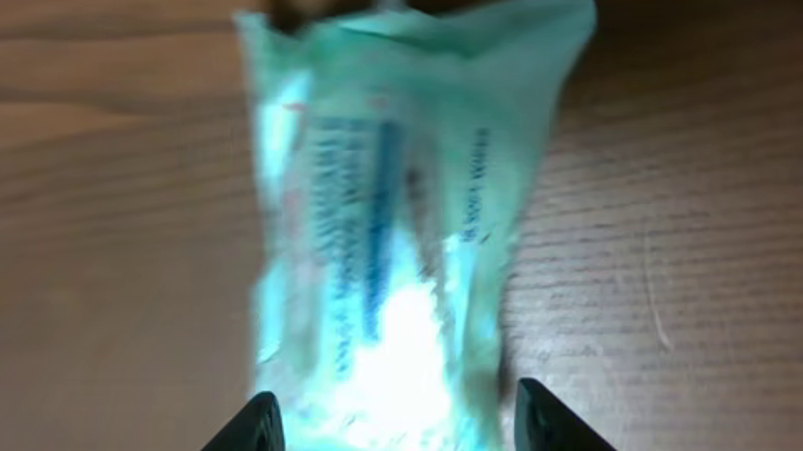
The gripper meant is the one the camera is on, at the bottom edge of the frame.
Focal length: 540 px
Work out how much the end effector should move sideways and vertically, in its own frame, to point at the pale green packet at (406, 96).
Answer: 4 millimetres right, 52 millimetres up
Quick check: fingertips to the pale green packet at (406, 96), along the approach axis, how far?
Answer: 36 millimetres
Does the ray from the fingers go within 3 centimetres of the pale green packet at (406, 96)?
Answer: no
